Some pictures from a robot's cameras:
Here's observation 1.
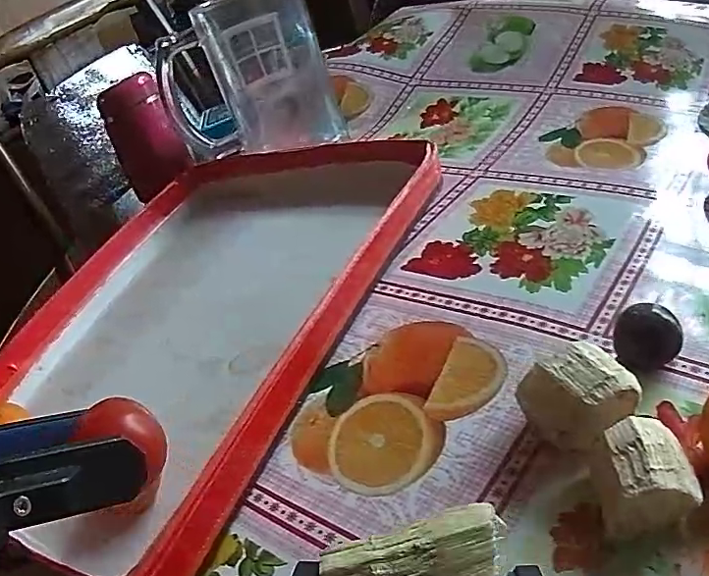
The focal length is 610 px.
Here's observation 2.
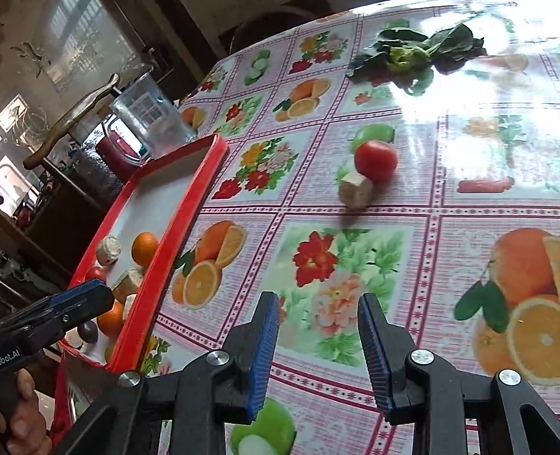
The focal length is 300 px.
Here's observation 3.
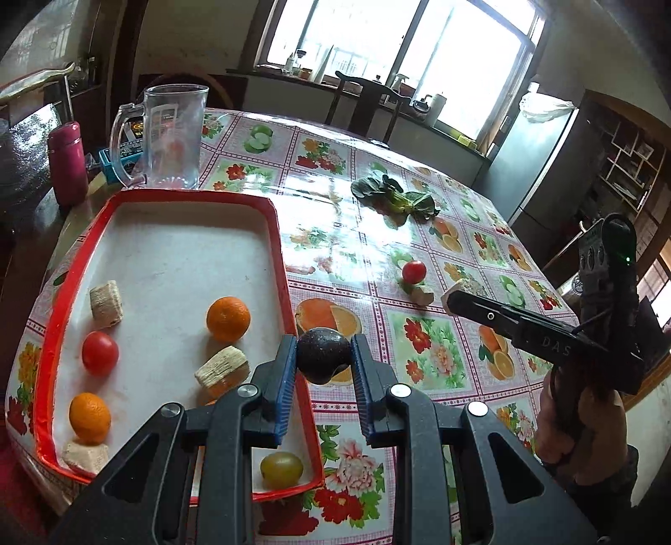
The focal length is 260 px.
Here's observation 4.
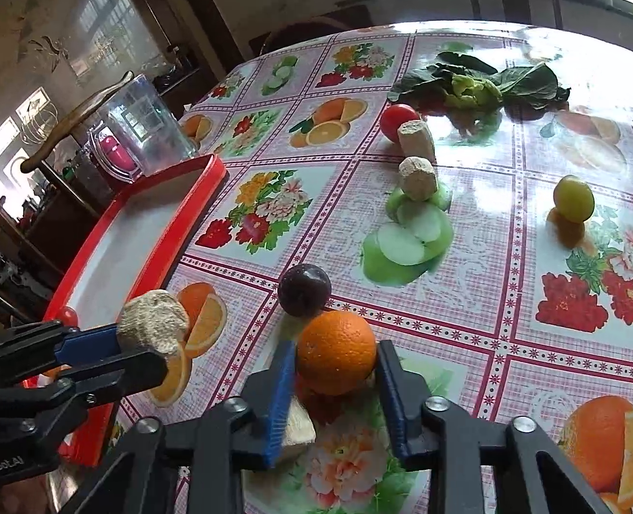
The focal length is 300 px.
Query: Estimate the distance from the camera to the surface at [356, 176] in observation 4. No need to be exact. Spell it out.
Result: Twenty-one centimetres
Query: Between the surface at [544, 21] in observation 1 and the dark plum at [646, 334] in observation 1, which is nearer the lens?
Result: The dark plum at [646, 334] in observation 1
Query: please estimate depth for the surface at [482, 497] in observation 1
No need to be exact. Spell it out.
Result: Nineteen centimetres
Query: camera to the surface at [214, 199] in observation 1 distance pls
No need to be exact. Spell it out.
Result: Forty-five centimetres
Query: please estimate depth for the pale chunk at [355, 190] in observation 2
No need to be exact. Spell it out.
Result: Twenty centimetres
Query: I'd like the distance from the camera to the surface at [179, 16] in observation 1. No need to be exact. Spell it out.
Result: One hundred forty-one centimetres
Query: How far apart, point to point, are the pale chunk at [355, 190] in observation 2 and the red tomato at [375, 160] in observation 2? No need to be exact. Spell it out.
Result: Three centimetres
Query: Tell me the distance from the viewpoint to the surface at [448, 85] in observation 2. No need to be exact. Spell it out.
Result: Twenty-four centimetres
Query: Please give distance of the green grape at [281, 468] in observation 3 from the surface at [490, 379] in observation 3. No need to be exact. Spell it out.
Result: Twenty-six centimetres
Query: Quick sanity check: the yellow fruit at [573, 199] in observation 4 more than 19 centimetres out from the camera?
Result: No
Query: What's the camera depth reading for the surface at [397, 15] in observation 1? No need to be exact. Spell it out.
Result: Sixty-one centimetres
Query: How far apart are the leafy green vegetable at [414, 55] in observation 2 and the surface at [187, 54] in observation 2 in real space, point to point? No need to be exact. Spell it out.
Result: One hundred seventy-seven centimetres
